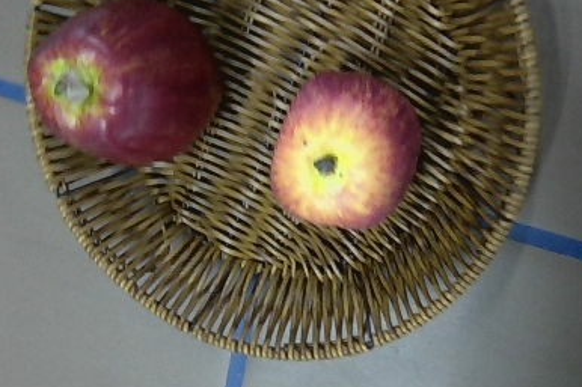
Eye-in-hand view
The apple seen at 350,137 is roughly 2.4 inches across.
The z-distance from the camera to the apple seen at 350,137 is 11.5 inches.
